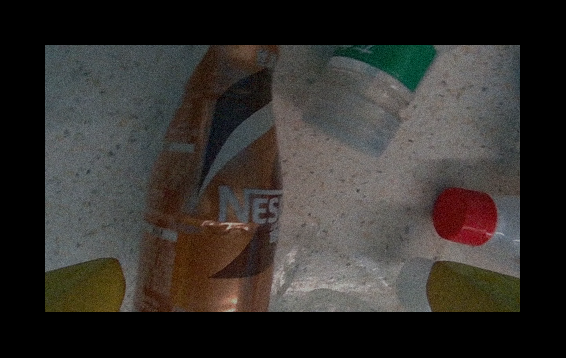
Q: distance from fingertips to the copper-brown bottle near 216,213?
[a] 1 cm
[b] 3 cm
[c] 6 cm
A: b
